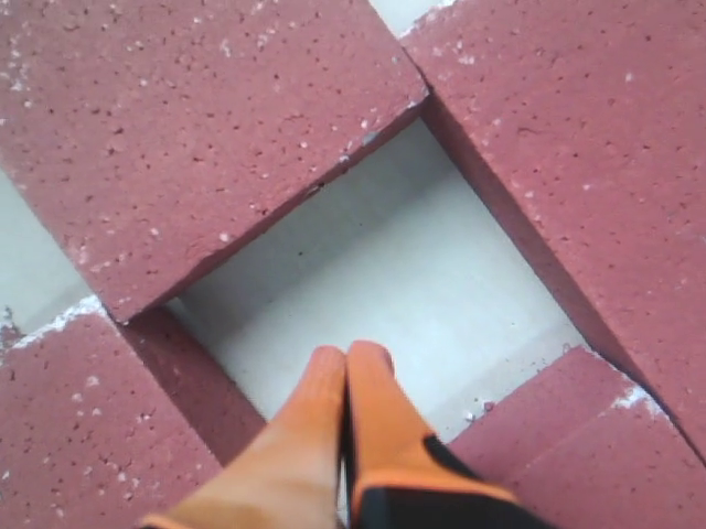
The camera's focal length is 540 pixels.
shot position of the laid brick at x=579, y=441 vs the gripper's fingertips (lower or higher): lower
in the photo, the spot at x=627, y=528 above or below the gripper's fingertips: below
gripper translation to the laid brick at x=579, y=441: 0.07 meters to the right, 0.04 meters down, 0.03 meters forward
